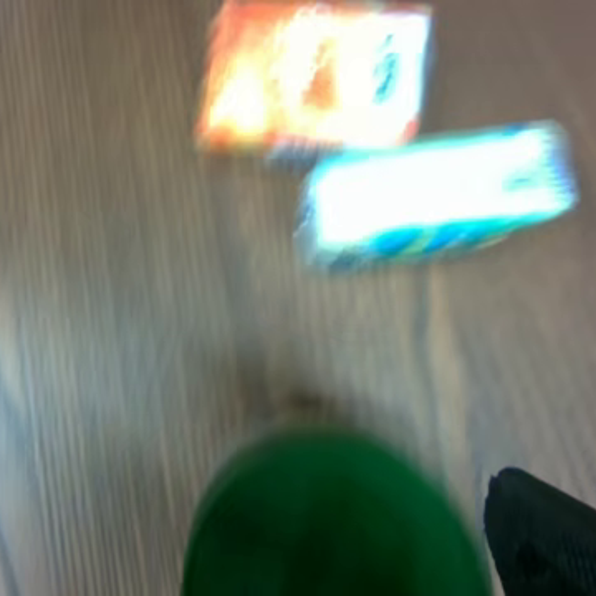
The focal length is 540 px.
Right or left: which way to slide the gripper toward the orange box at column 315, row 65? right
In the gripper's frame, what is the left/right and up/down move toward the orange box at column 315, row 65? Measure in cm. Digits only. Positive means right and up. [2.9, 6.6]
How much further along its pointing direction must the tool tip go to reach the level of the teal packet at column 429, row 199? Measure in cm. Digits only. 8.4
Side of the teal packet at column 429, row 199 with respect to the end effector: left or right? right
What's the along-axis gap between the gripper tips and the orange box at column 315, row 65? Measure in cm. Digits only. 13.5
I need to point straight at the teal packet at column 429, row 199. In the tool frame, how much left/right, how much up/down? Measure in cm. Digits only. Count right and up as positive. [5.8, 3.1]
